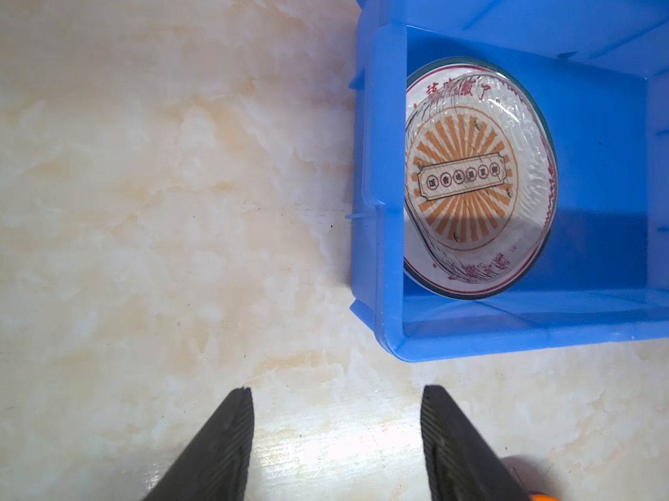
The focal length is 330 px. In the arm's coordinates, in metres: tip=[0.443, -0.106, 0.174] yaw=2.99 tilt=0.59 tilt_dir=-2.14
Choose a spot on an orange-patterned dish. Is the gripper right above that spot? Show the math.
Orange-patterned dish: pixel (481, 174)
Where the gripper would land: (272, 309)
Offset right in the picture ≈ 0.176 m
Offset up in the picture ≈ 0.102 m
Picture right, in the arm's axes = (cos(yaw), sin(yaw)) = (cos(2.99), sin(2.99)) = (-0.989, 0.151)
Picture up, in the arm's axes = (-sin(yaw), cos(yaw)) = (-0.151, -0.989)
Move = offset right × picture right + offset up × picture up = 0.176 × (-0.989, 0.151) + 0.102 × (-0.151, -0.989) = (-0.189, -0.074) m
Goal = tip + move = (0.443, -0.106) + (-0.189, -0.074) = (0.254, -0.180) m
Length of the move = √((-0.189)² + (-0.074)²) = 0.203 m
Lined up (within 0.02 m)? 0.203 ≥ 0.02, so no
